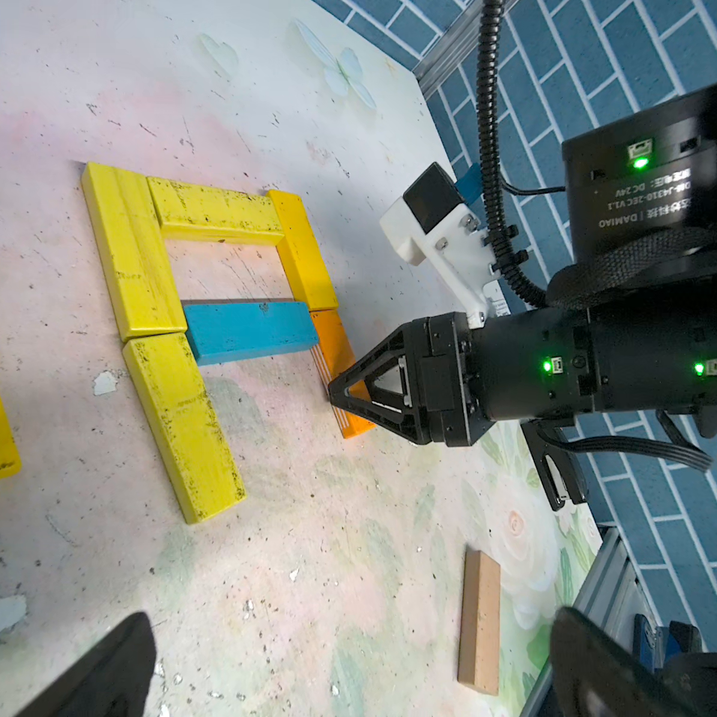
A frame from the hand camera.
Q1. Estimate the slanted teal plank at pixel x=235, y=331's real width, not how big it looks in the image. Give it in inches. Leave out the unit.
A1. 1.3

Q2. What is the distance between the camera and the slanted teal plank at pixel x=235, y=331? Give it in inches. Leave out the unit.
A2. 9.4

